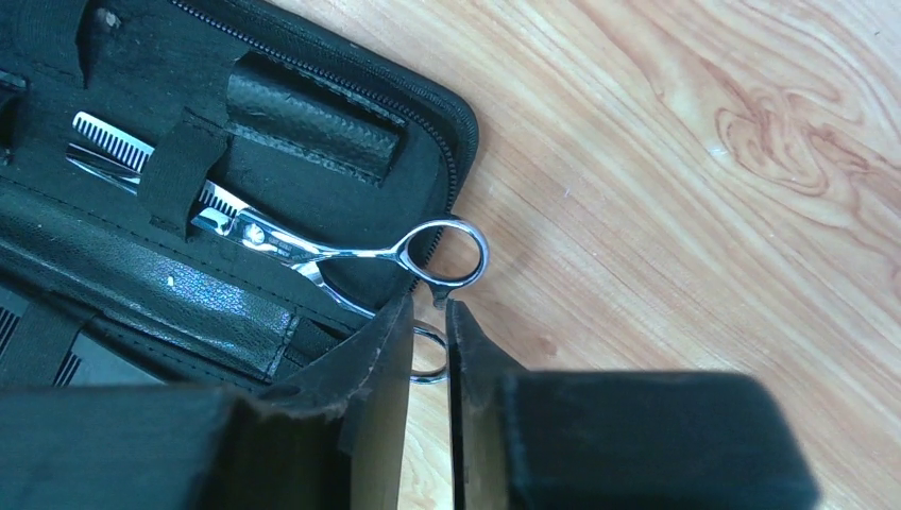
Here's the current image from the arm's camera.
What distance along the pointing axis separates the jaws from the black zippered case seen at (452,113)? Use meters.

~0.04 m

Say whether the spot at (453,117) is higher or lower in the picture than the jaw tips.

Higher

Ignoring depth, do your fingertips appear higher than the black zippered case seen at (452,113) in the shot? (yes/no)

No

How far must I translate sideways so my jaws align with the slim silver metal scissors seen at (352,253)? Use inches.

Left by 1 in

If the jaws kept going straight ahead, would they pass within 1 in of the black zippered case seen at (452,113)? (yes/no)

No

